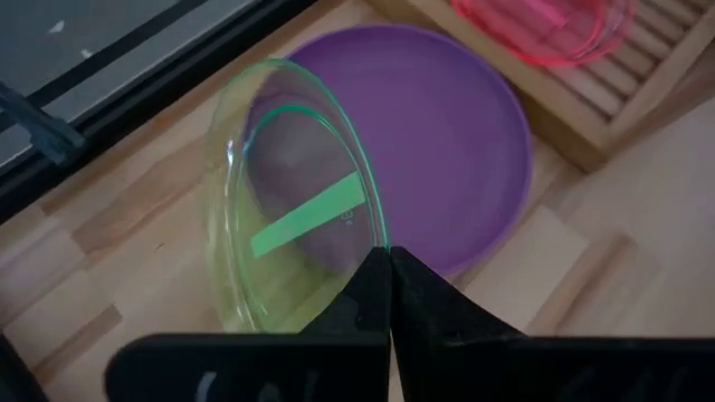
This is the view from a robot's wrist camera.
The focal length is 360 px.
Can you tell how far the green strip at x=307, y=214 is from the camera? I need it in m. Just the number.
0.151
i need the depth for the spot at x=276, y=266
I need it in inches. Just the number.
6.2
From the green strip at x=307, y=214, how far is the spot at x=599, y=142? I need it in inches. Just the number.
8.7
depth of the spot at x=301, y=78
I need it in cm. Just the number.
14.7
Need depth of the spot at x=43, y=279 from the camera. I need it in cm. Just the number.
23.1
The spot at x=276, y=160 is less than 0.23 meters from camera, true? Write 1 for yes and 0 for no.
1
